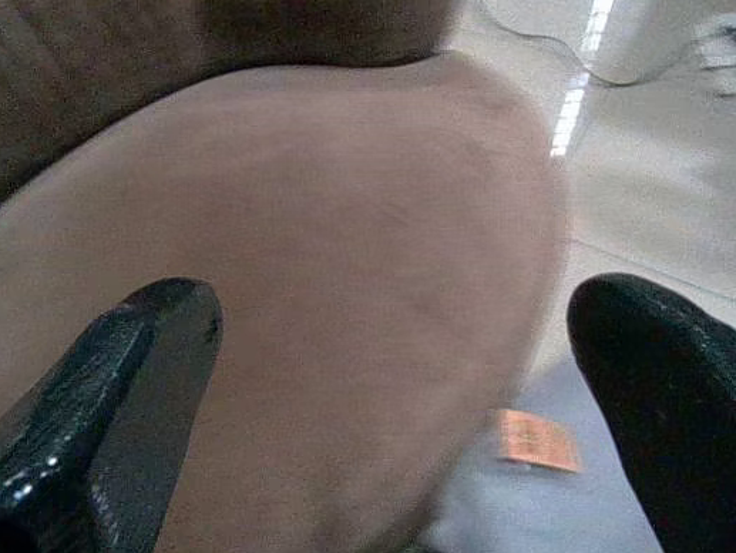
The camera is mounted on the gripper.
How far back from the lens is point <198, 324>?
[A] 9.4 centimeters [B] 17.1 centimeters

[A]

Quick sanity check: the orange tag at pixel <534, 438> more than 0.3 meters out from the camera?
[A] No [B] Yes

[B]

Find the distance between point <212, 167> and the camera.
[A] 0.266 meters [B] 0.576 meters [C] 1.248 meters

[B]

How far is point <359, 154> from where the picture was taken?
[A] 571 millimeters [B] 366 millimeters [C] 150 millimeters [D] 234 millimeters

[A]

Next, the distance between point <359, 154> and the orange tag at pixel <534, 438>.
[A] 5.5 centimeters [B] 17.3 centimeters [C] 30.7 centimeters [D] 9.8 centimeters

[C]

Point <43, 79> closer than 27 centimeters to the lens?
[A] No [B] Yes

[A]

